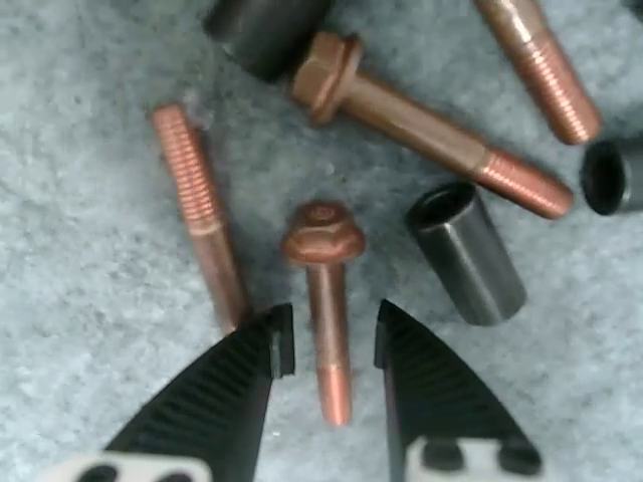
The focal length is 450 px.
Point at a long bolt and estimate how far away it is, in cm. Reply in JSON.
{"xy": [422, 131], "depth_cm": 9.3}
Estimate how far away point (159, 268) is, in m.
0.12
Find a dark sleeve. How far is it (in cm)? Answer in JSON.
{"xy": [465, 251], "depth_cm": 10.1}
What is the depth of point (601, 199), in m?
0.11
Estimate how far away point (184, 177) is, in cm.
9.9
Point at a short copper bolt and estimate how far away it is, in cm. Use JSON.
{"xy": [324, 291], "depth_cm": 11.5}
